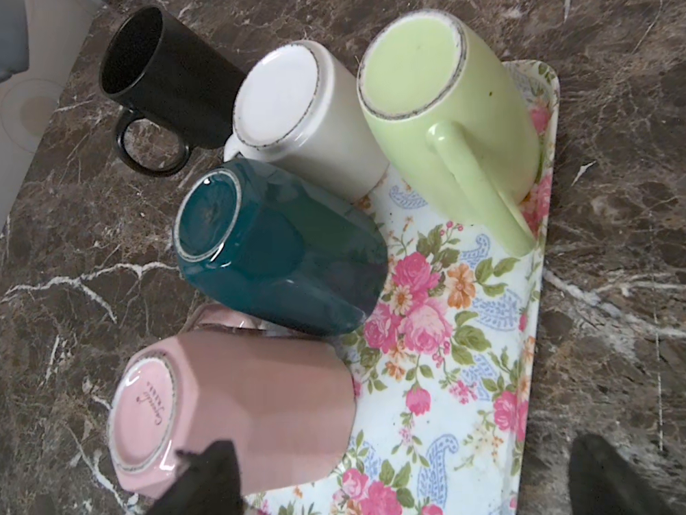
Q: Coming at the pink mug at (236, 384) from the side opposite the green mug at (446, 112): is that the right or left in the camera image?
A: left
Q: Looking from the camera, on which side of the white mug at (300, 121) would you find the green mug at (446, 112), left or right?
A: right
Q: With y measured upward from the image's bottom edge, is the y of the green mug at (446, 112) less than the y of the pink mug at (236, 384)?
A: no
